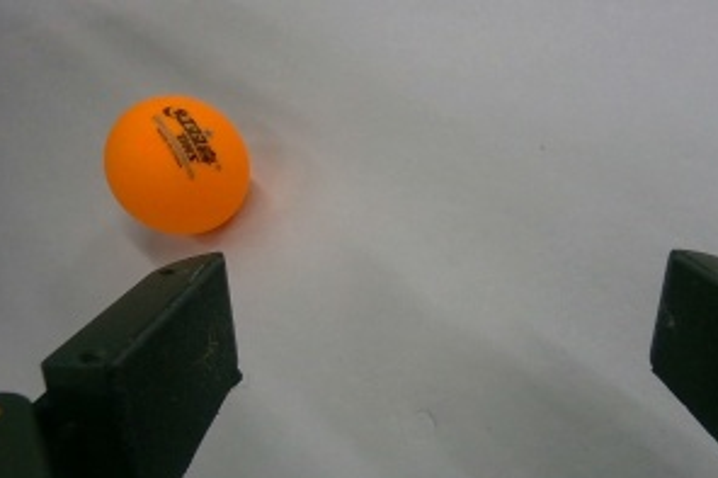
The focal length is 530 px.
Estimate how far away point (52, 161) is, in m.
0.199
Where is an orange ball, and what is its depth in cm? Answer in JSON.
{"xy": [178, 161], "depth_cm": 14.0}
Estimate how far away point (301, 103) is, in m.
0.189
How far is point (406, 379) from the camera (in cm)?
13.6
